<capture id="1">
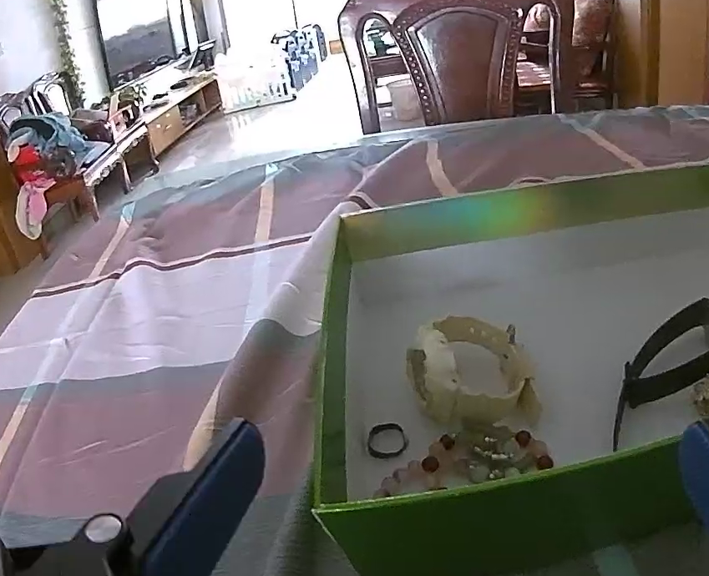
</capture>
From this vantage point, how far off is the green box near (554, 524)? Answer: In camera coordinates, the green box near (554, 524) has a depth of 6.1 inches.
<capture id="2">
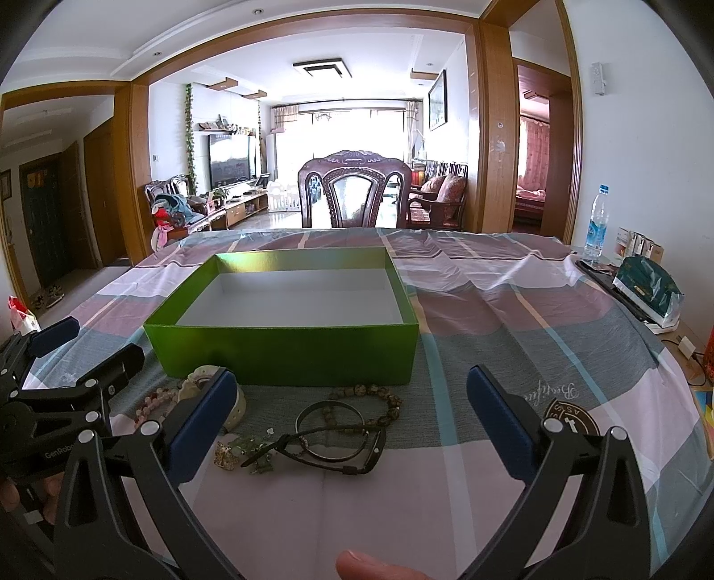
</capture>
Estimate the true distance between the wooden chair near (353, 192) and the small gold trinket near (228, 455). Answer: Taking depth into account, the wooden chair near (353, 192) and the small gold trinket near (228, 455) are 39.0 inches apart.
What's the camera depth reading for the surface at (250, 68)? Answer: The z-distance from the camera to the surface at (250, 68) is 111.6 inches.
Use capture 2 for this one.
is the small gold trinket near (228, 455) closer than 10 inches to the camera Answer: Yes.
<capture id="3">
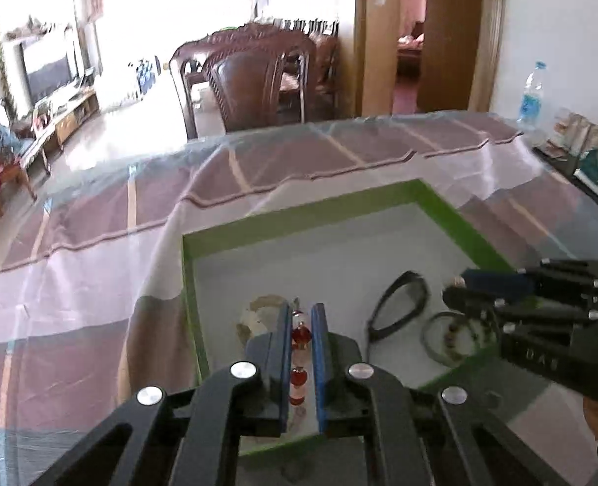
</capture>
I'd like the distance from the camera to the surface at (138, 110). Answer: The surface at (138, 110) sits 130.1 inches from the camera.
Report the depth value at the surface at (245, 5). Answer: Looking through the camera, the surface at (245, 5) is about 155.7 inches away.
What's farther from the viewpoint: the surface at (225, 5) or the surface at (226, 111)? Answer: Of the surface at (225, 5) and the surface at (226, 111), the one with the larger depth is the surface at (225, 5).
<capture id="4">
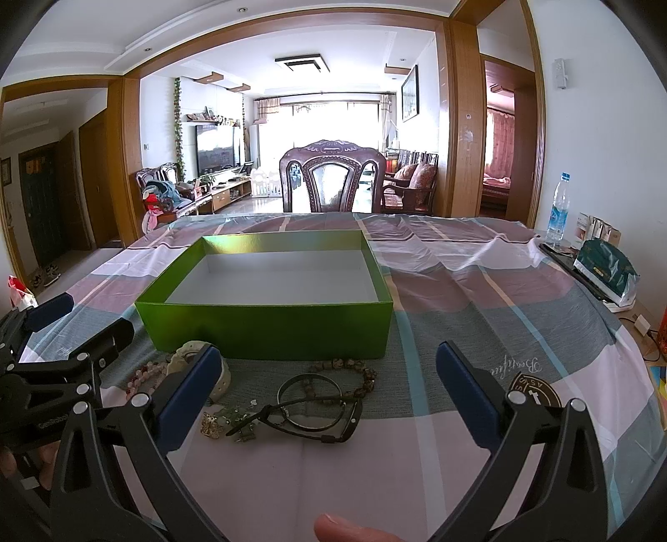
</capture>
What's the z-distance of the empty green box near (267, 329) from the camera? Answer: The range from the camera to the empty green box near (267, 329) is 9.3 inches.
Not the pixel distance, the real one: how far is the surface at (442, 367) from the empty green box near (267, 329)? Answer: The surface at (442, 367) and the empty green box near (267, 329) sit about 7.0 inches from each other.
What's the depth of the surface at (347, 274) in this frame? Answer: The depth at the surface at (347, 274) is 16.3 inches.
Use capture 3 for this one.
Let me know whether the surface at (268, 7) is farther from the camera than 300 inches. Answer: No.
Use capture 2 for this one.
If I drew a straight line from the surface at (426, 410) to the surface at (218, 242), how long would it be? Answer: Straight-line distance, the surface at (426, 410) to the surface at (218, 242): 26.9 inches.
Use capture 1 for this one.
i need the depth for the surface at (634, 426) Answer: Measured from the camera, the surface at (634, 426) is 8.6 inches away.
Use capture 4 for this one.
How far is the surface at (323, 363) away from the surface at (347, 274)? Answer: The surface at (347, 274) lies at a distance from the surface at (323, 363) of about 7.5 inches.
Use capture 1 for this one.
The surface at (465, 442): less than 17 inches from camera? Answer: Yes.
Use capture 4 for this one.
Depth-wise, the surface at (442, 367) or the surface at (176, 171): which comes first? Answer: Depth-wise, of the surface at (442, 367) and the surface at (176, 171), the nearer is the surface at (442, 367).
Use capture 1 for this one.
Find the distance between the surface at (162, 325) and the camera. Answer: Seen from the camera, the surface at (162, 325) lies at a depth of 15.5 inches.
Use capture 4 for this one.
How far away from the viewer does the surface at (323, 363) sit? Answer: The surface at (323, 363) is at a depth of 9.8 inches.
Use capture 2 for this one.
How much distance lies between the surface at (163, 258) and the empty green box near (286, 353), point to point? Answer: The segment joining the surface at (163, 258) and the empty green box near (286, 353) has a length of 23.6 inches.
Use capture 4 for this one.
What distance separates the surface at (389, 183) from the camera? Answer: Relative to the camera, the surface at (389, 183) sits at a depth of 111.6 inches.
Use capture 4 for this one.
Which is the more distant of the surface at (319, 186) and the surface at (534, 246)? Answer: Ranking the surface at (319, 186) and the surface at (534, 246) by depth, the farther comes out as the surface at (319, 186).
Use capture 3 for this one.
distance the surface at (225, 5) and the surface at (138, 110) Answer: Between the surface at (225, 5) and the surface at (138, 110), the distance is 98.6 inches.
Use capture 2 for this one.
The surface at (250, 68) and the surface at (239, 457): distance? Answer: The surface at (250, 68) and the surface at (239, 457) sit about 179.2 inches from each other.
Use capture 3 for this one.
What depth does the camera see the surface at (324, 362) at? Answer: The surface at (324, 362) lies at roughly 3.3 inches from the camera.
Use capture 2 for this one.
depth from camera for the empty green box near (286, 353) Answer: The depth of the empty green box near (286, 353) is 9.3 inches.
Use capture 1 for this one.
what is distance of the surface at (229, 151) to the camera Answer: The camera is separated from the surface at (229, 151) by 137.2 inches.
